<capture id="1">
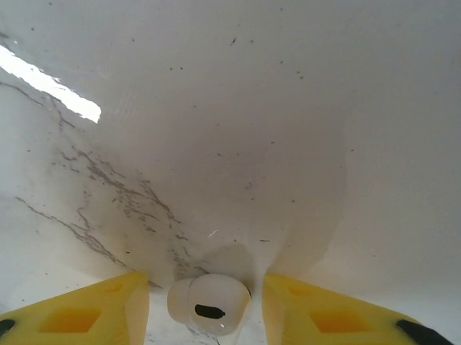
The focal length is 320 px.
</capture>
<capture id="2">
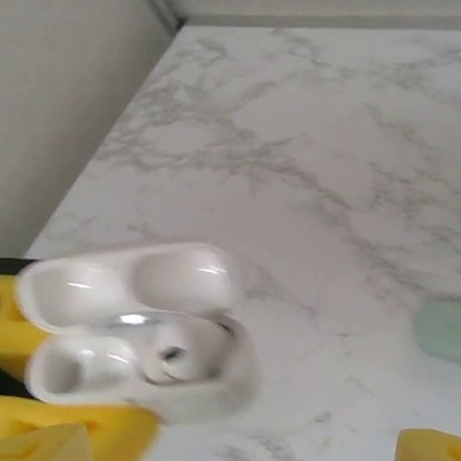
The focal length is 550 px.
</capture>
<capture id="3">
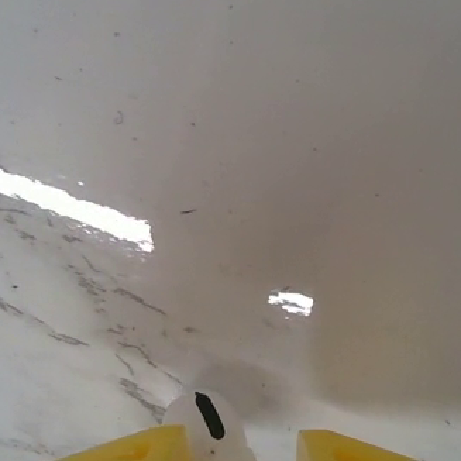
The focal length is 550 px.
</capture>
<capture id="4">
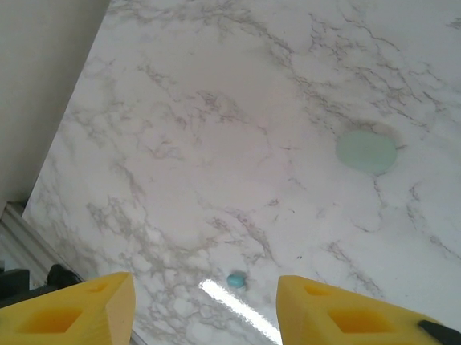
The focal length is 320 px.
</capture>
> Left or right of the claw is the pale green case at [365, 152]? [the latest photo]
Right.
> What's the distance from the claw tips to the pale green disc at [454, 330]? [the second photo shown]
Around 38.1 cm.
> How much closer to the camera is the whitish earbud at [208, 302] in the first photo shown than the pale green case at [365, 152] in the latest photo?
26.7 cm.
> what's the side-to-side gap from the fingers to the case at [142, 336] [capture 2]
Left: 2.7 cm.
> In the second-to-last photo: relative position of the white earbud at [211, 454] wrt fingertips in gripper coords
Left: 0.6 cm, down: 0.5 cm and forward: 0.2 cm.
